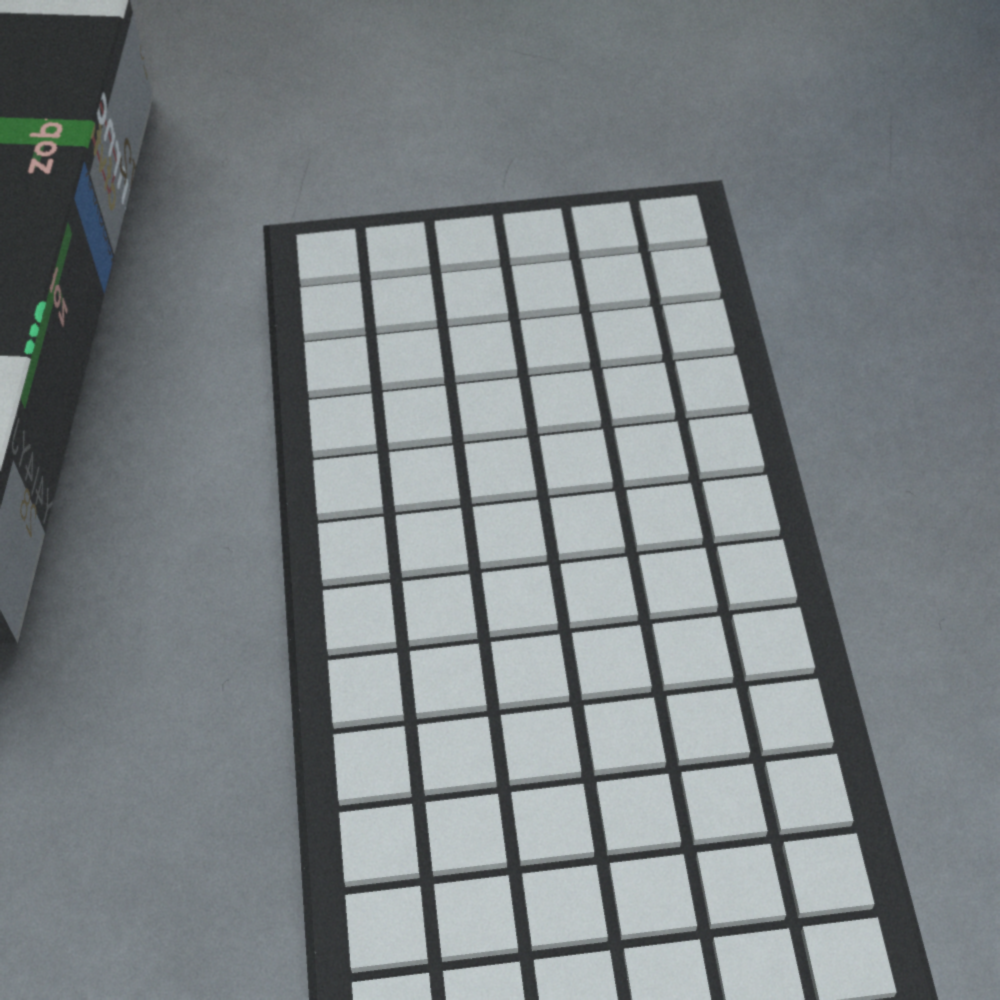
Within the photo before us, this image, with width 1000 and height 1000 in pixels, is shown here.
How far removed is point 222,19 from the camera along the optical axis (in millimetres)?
547

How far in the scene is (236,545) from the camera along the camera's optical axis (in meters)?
0.438

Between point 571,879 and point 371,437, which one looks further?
point 371,437

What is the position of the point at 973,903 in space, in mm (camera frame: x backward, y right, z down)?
(-383, 105, 89)

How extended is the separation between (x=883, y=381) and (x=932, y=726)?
0.102m

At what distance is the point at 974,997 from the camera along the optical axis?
0.371 meters

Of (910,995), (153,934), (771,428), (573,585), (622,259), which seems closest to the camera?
(910,995)

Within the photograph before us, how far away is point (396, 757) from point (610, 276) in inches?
5.91

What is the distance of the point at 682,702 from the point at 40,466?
0.561 ft

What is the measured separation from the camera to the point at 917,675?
0.414 m

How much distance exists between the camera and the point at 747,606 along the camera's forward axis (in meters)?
0.409

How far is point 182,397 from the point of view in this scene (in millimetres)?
464

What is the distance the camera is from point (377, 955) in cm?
36.1

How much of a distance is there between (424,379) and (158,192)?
0.117 m

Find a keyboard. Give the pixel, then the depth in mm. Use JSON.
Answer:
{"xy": [564, 620], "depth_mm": 408}

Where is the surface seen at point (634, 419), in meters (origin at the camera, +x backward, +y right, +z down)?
(-0.438, 0.034, -0.020)

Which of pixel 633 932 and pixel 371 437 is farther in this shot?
pixel 371 437

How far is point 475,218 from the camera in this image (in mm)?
476
